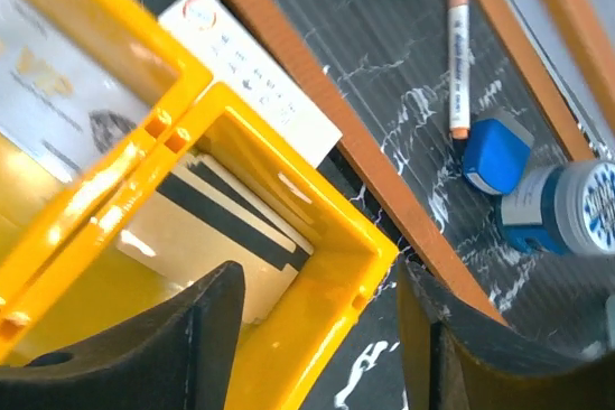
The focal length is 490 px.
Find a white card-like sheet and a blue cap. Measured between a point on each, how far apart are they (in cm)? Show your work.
White card-like sheet: at (253, 75), depth ≈ 25.7 cm
Blue cap: at (494, 151), depth ≈ 33.6 cm
Offset across the image ≈ 15.5 cm
Depth offset = 33.6 - 25.7 = 7.9 cm
Distance = sqrt(offset across the image^2 + depth offset^2) = sqrt(15.5^2 + 7.9^2) = 17.4 cm
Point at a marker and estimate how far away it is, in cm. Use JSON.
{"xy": [457, 47], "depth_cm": 33.8}
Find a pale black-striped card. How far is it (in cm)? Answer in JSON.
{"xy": [214, 221], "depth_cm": 27.0}
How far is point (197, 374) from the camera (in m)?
0.100
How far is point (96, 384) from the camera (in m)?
0.059
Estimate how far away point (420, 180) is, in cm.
34.5
